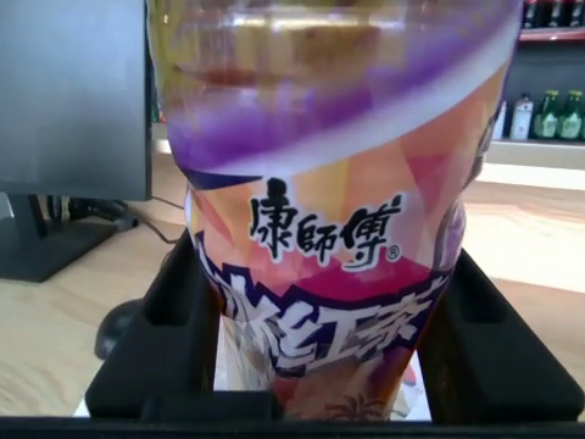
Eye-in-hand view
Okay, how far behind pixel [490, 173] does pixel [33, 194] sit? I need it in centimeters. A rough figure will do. 15
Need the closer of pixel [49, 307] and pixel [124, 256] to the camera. pixel [49, 307]
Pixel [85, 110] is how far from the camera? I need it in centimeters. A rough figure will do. 53
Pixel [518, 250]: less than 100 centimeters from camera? yes
